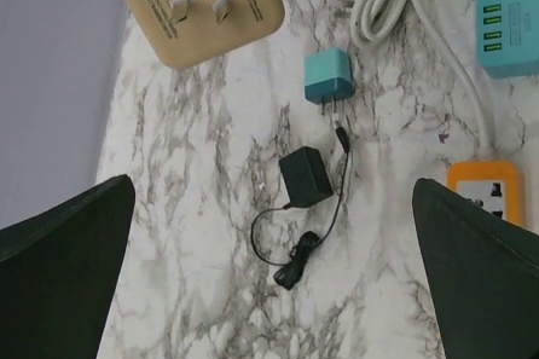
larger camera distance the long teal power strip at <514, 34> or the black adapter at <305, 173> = black adapter
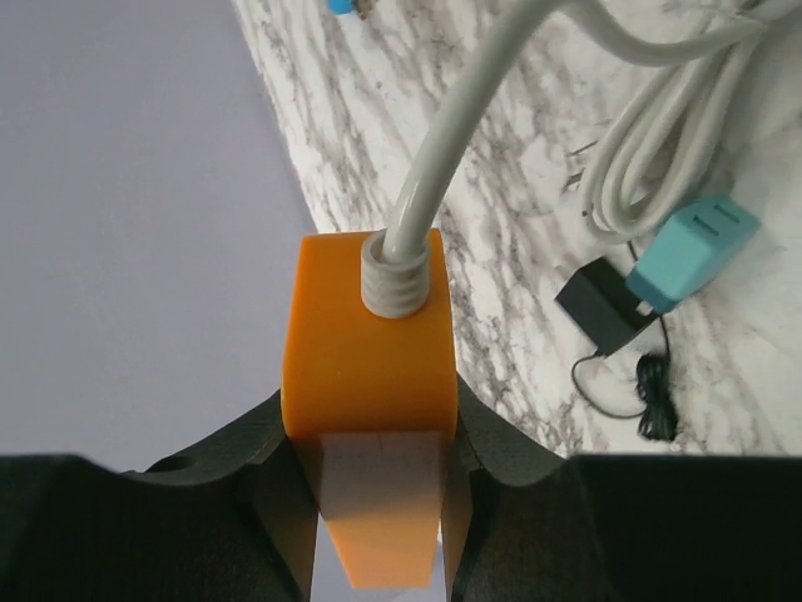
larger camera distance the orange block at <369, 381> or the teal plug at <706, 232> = teal plug
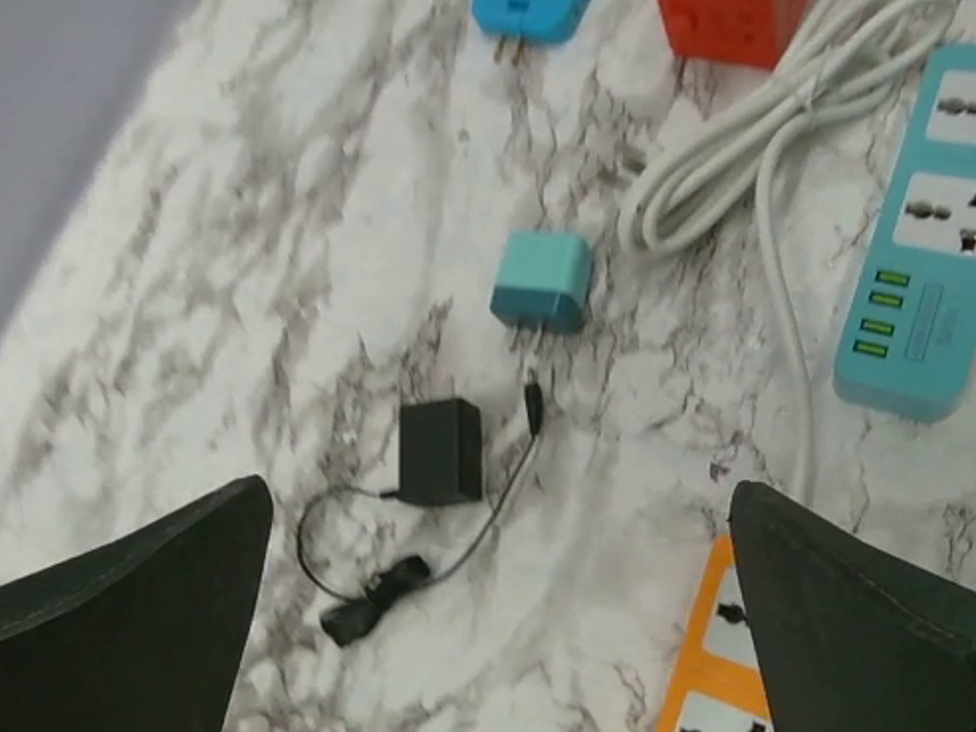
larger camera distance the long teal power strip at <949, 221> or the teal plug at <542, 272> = teal plug
